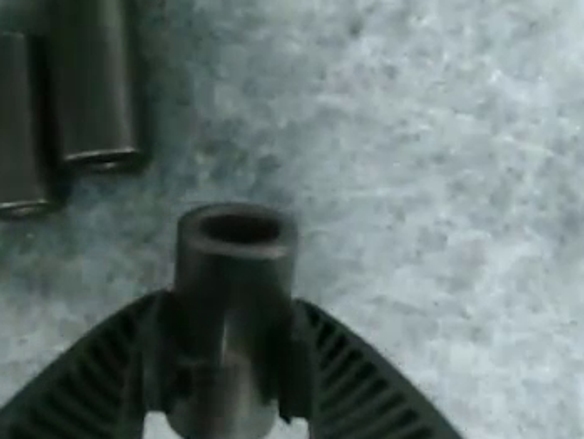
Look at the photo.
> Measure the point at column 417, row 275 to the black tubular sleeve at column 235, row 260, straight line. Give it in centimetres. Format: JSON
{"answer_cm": 5.2}
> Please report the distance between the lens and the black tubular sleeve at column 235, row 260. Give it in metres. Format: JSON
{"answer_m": 0.111}
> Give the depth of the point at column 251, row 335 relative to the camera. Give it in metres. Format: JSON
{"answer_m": 0.116}
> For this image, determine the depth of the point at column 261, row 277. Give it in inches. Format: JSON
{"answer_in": 4.5}
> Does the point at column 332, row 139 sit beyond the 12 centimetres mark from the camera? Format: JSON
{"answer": true}
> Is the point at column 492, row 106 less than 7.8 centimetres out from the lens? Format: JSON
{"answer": false}
